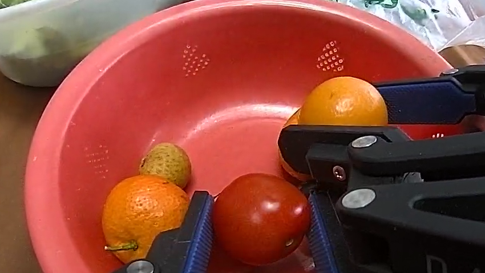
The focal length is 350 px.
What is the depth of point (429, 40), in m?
0.217
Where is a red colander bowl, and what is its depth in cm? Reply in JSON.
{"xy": [213, 56], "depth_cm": 20.2}
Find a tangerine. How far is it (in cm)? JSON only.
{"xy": [142, 216], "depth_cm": 11.7}
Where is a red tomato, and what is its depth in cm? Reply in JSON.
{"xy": [260, 219], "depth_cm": 10.6}
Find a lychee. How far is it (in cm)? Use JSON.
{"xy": [165, 165], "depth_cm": 16.0}
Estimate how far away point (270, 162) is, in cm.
18.9
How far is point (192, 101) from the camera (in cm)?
20.1
